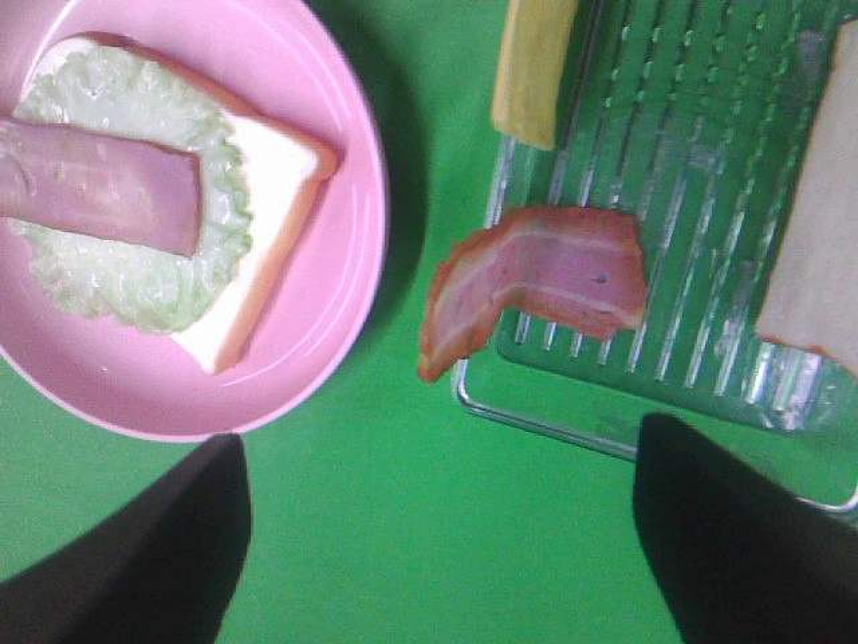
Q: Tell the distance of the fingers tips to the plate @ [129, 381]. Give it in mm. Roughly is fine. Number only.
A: 231
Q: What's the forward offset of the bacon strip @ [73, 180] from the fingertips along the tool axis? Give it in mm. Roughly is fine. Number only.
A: 175
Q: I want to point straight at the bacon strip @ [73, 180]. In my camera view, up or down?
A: up
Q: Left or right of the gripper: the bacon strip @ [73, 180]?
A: left
